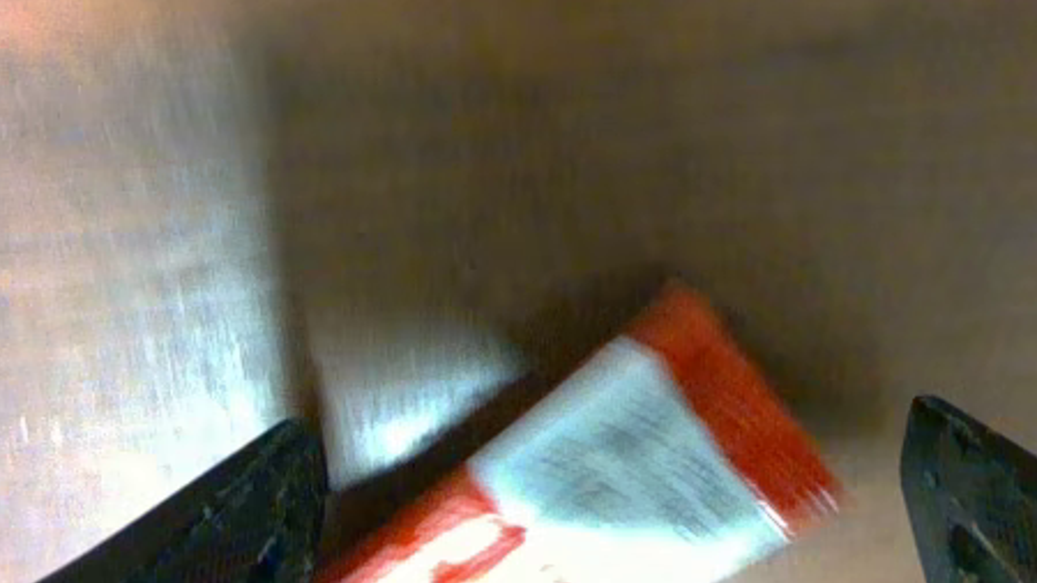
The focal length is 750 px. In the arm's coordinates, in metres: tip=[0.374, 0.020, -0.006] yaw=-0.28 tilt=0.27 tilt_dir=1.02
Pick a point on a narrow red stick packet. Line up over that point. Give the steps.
Narrow red stick packet: at (653, 480)
Going straight down, the gripper lands at: (590, 476)
Offset right in the picture ≈ 0.007 m
Offset up in the picture ≈ 0.003 m
Picture right, in the arm's axes = (cos(yaw), sin(yaw)) = (cos(-0.28), sin(-0.28)) = (0.961, -0.276)
Picture up, in the arm's axes = (-sin(yaw), cos(yaw)) = (0.276, 0.961)
Move = offset right · picture right + offset up · picture up = 0.007 · (0.961, -0.276) + 0.003 · (0.276, 0.961) = (0.008, 0.001) m
Target = tip + move = (0.374, 0.020) + (0.008, 0.001) = (0.382, 0.021) m
Distance to move = √(0.008² + 0.001²) = 0.008 m
Already lined up (within 0.02 m)? 0.008 < 0.02, so yes
